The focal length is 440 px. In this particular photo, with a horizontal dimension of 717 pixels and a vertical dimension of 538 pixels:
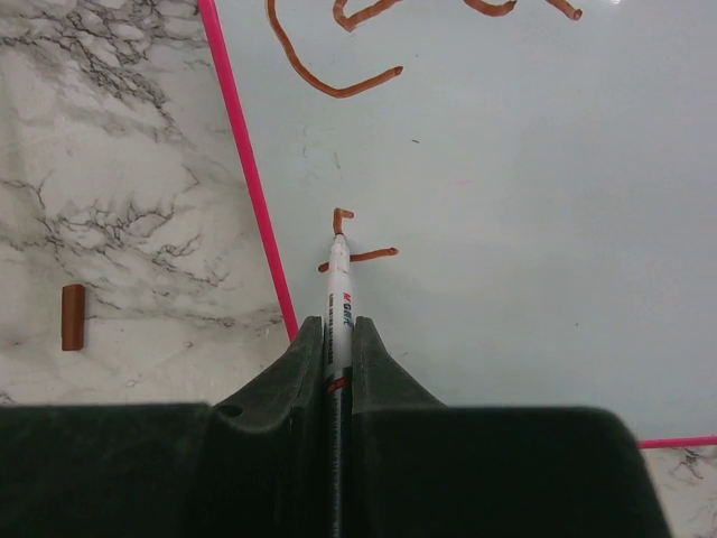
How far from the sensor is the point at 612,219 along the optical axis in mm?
177

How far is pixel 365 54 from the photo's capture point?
5.98 inches

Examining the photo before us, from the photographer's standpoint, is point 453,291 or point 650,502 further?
point 453,291

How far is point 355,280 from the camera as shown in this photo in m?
0.193

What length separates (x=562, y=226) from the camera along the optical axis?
17.9 cm

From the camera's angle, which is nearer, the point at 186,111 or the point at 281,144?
the point at 281,144

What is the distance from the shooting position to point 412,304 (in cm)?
19.7

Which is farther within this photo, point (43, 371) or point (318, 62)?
point (43, 371)

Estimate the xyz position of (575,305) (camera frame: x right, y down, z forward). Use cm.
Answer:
(9.5, 1.5, 19.5)

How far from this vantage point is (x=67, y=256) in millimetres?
288

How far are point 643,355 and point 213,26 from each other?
0.750 feet

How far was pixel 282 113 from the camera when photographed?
162mm

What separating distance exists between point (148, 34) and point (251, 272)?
18.5cm

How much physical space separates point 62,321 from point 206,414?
30.1cm

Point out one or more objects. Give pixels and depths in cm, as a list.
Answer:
- white marker (337,297): 14.7 cm

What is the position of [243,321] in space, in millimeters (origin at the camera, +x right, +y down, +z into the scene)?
(-74, 31, 277)

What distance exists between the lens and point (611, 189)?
171 mm

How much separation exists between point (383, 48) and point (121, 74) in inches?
9.33
